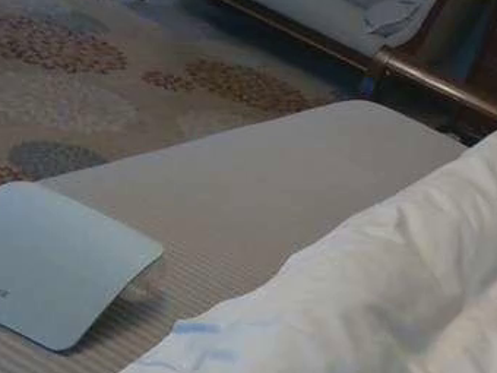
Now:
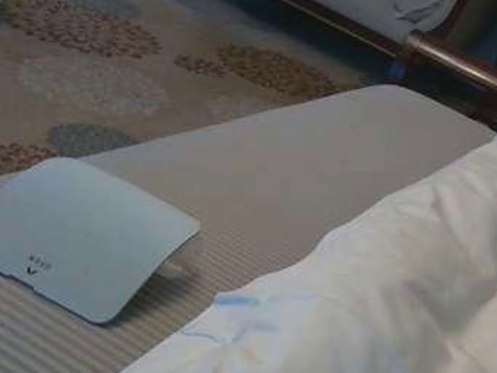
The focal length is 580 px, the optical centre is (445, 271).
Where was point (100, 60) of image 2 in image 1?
[64, 77]
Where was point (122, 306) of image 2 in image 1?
[82, 332]
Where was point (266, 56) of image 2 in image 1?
[236, 71]
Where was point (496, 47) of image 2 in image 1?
[465, 61]
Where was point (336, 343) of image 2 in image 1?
[296, 369]
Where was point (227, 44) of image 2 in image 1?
[196, 59]
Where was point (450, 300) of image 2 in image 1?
[414, 321]
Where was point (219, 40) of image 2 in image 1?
[189, 55]
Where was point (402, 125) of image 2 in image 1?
[372, 140]
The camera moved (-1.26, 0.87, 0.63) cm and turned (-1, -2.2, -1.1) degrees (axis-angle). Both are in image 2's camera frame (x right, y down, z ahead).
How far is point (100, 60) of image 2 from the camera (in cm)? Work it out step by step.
In image 1: (64, 77)
Lens distortion: small
Corrected for the turn = (64, 77) rotated by (1, 2.2, 1.1) degrees = (97, 64)
Disparity in y = 64 - 60 = 4 px, too small to triangulate
Depth ≈ 207.1 cm
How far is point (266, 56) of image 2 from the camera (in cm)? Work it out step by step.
In image 1: (236, 71)
Lens distortion: small
Corrected for the turn = (236, 71) rotated by (1, 2.2, 1.1) degrees = (264, 59)
Disparity in y = 59 - 56 = 3 px, too small to triangulate
Depth ≈ 275.9 cm
